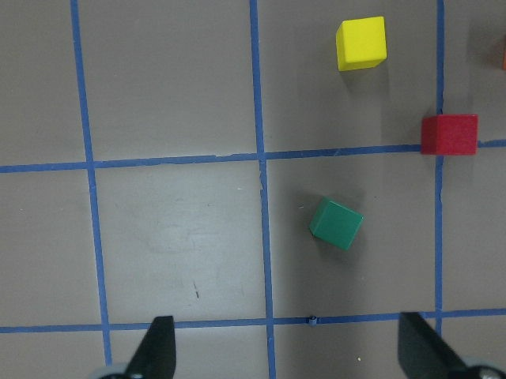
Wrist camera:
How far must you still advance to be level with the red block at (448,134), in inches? 11.7in.
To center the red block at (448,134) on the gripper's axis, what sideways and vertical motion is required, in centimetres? 22.0cm right and 9.3cm up.
